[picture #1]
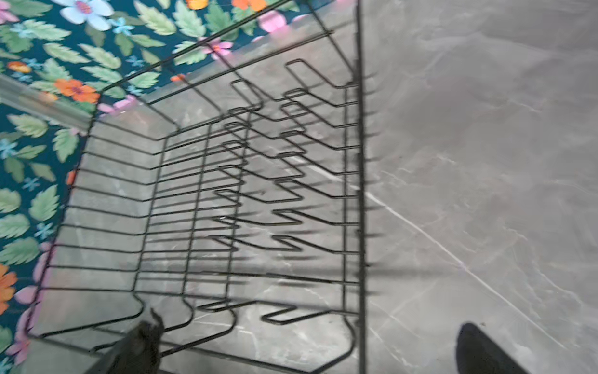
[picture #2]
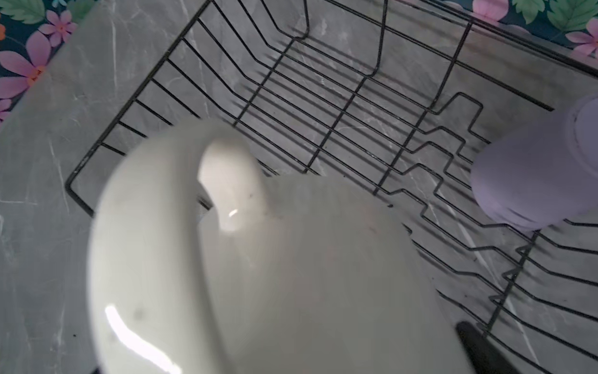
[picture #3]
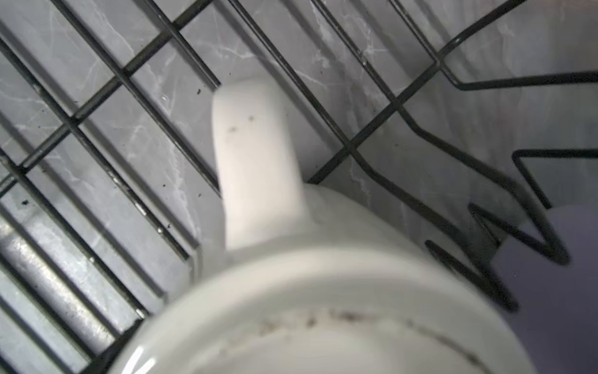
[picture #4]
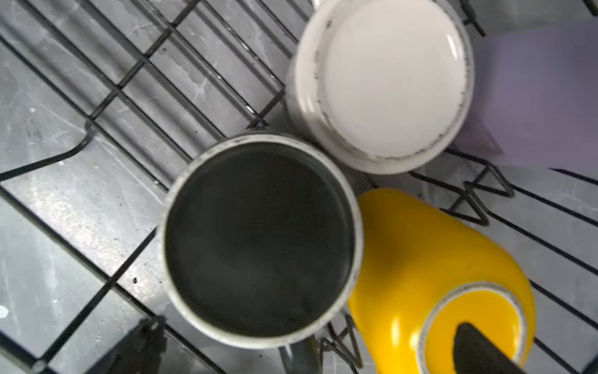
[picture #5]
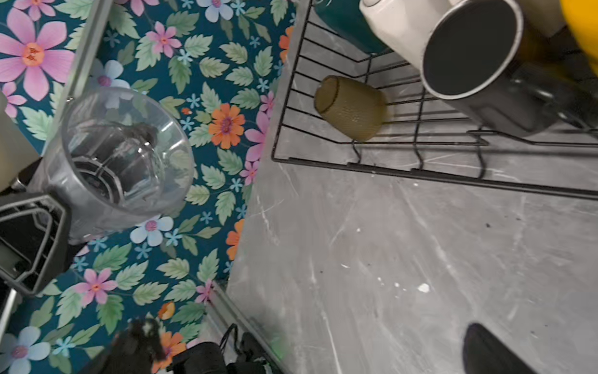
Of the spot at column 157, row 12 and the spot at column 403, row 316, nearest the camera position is the spot at column 403, row 316.
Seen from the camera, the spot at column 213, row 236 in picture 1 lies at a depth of 44.7 cm.
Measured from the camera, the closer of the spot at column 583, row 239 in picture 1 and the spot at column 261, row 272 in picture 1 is the spot at column 583, row 239 in picture 1.
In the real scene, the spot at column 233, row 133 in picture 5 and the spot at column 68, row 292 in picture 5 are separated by 46.0 cm, point to point.
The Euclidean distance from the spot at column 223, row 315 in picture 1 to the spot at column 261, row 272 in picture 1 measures 7.1 cm.
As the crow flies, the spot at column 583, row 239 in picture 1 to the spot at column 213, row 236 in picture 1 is 38.4 cm.
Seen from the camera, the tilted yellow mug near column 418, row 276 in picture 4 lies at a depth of 14.2 cm.
